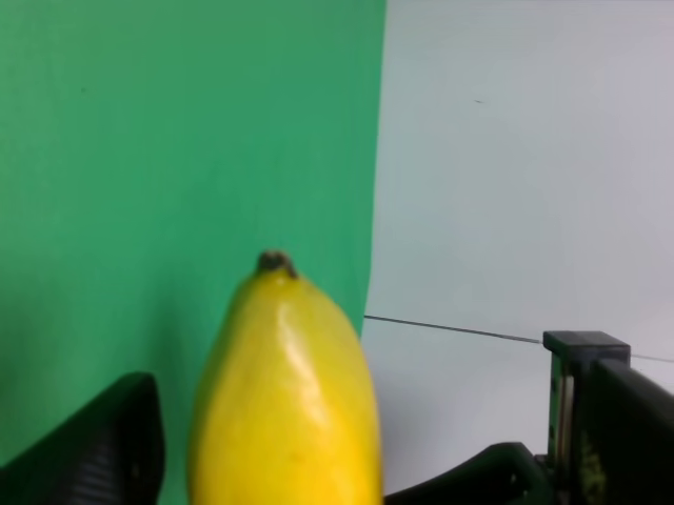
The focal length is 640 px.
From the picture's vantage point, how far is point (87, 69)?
26.0cm

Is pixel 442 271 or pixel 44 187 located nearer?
pixel 44 187

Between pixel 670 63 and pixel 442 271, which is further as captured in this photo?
pixel 442 271

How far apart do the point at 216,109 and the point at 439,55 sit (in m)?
0.314

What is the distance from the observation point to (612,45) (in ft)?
1.824

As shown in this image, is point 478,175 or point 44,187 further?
point 478,175

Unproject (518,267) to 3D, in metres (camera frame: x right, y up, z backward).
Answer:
(0.172, -0.018, -0.605)

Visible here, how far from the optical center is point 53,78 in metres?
0.243

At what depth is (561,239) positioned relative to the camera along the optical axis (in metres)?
0.590

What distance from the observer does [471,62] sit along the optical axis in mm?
591

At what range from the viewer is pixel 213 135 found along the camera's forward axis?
350mm

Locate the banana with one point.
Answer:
[284,411]

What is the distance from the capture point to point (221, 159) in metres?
0.360

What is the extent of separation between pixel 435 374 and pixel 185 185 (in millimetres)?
390

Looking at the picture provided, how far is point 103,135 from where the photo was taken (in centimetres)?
27.3

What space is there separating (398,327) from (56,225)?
44.0 centimetres

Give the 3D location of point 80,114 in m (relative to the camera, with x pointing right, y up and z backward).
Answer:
(-0.102, 0.054, -0.259)

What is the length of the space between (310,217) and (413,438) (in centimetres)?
29.4
